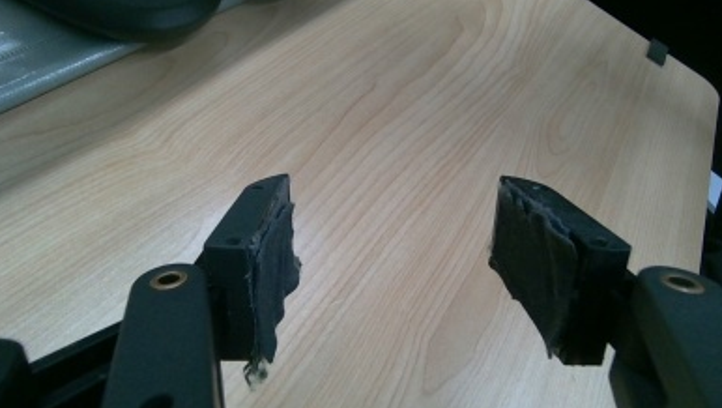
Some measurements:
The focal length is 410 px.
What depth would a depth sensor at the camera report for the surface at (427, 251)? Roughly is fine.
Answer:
About 0.22 metres.
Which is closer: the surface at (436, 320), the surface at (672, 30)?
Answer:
The surface at (436, 320).
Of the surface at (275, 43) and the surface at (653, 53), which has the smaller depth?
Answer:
The surface at (275, 43).
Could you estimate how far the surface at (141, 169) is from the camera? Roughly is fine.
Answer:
About 0.20 metres.
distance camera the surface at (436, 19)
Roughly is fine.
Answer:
About 0.35 metres.
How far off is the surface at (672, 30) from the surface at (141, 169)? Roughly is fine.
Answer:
About 0.70 metres.
